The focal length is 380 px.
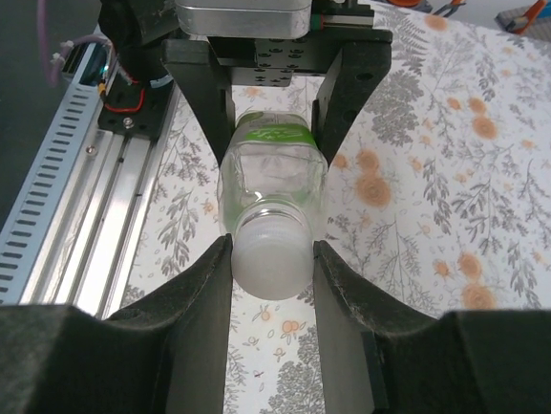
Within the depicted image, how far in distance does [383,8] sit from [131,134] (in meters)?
0.47

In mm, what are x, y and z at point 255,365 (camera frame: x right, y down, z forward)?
(-19, 150, 356)

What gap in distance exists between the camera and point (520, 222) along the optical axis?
47.9 cm

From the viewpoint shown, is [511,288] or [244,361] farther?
[511,288]

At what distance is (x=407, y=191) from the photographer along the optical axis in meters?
0.47

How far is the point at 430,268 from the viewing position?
0.43 m

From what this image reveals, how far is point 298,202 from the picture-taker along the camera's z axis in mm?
169

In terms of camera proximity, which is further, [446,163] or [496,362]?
[446,163]

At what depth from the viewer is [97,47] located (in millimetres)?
484

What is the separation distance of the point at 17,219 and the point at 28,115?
129 mm

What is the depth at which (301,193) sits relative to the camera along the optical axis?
17.3 centimetres

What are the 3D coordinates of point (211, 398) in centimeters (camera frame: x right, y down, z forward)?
(-1.6, 4.9, 9.6)

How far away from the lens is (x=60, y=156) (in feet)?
1.35

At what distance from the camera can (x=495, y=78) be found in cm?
59.0

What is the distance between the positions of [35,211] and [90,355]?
16.03 inches

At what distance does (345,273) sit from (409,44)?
591 mm

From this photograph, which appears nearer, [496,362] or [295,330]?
[496,362]

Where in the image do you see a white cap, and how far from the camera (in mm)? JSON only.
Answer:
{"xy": [270, 255], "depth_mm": 139}
